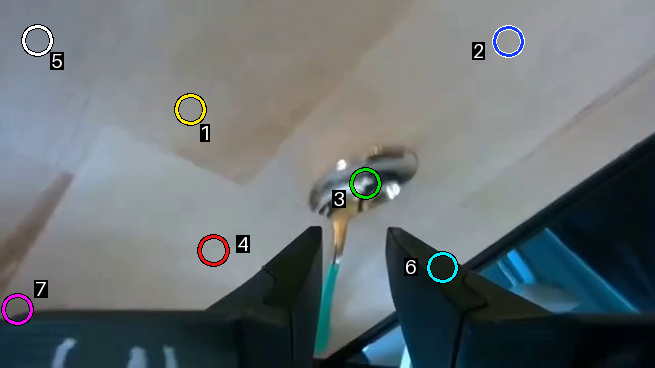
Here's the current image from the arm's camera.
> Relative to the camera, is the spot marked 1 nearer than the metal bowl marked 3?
Yes
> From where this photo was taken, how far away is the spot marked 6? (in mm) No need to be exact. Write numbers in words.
Seventy-seven millimetres
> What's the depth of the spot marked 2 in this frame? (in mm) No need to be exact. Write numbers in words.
One hundred twenty-seven millimetres
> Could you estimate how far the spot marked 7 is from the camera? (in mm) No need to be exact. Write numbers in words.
One hundred forty-eight millimetres
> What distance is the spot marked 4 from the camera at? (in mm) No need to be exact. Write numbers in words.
One hundred fifty-nine millimetres
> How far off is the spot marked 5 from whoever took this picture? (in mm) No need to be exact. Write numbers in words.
Eighty-three millimetres
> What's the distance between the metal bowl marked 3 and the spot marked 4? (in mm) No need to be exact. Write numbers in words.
Eighty millimetres
